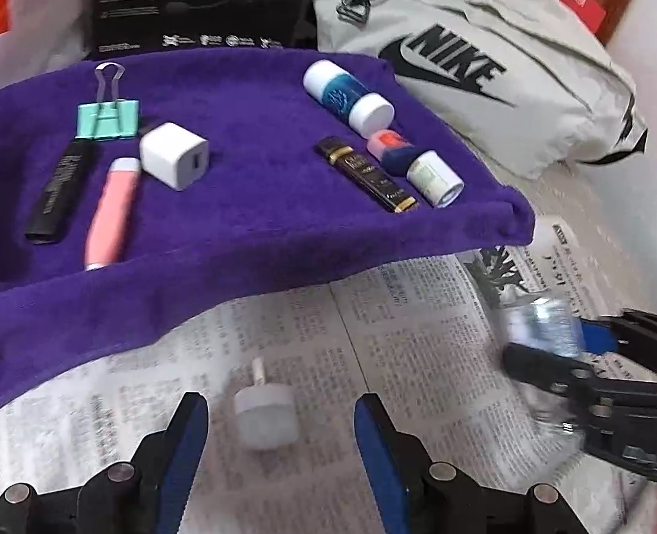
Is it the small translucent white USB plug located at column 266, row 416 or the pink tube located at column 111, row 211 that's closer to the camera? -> the small translucent white USB plug
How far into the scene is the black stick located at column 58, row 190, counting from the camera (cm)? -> 15.5 centimetres
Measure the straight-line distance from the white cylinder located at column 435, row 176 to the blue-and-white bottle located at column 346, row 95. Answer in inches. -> 3.7 inches
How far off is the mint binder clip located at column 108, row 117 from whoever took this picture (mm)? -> 195 millimetres
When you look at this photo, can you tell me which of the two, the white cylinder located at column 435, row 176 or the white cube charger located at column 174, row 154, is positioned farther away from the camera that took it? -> the white cylinder
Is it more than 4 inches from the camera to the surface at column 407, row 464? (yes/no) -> no
